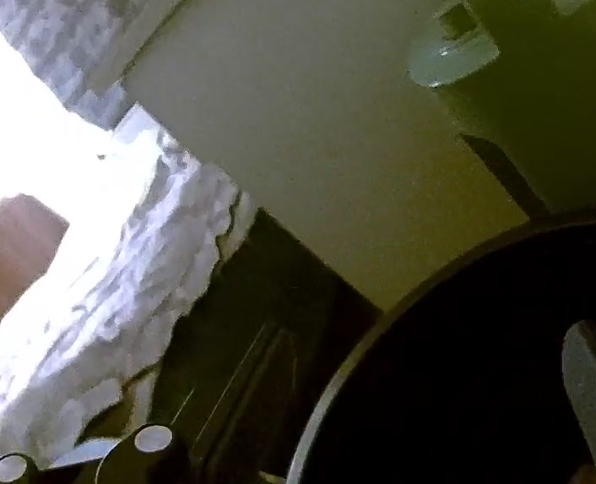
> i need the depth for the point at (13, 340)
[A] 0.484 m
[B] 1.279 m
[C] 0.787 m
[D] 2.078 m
D
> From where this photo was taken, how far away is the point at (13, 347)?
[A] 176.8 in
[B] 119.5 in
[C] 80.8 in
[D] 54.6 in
C
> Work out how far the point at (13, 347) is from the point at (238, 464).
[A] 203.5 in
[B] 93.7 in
B
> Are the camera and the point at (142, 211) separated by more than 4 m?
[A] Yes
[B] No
B
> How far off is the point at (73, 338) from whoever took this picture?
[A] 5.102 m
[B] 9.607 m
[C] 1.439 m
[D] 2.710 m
C
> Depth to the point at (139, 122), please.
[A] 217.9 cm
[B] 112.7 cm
A
